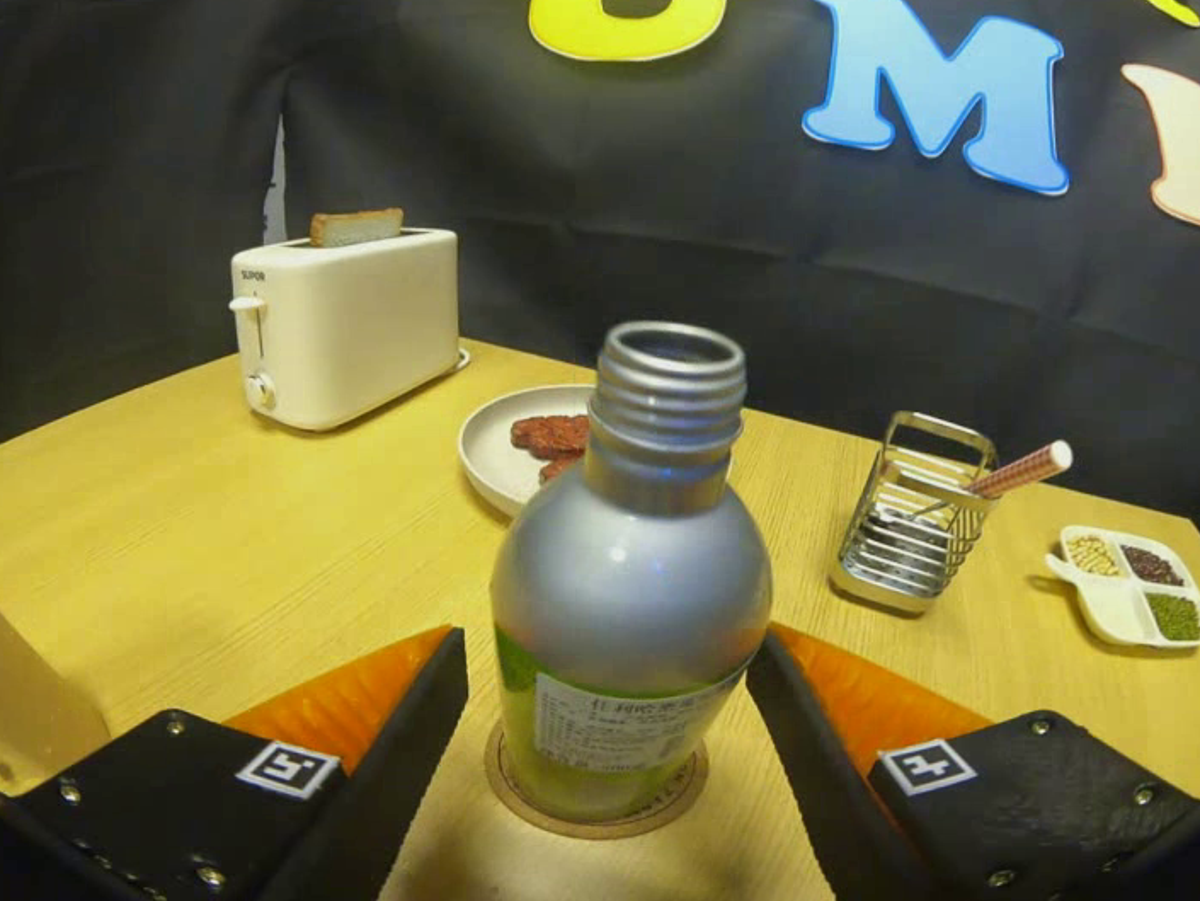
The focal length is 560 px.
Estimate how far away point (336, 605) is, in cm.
26.8
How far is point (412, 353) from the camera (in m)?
0.517
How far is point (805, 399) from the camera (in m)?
0.623
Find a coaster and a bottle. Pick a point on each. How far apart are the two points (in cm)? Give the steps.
Coaster: pixel (589, 816), depth: about 15.2 cm
Bottle: pixel (628, 585), depth: about 9.4 cm
Offset in the image plane: about 13.2 cm
Depth offset = 15.2 - 9.4 = 5.8 cm
Straight-line distance = sqrt(offset in the image plane^2 + depth offset^2) = sqrt(13.2^2 + 5.8^2) = 14.4 cm
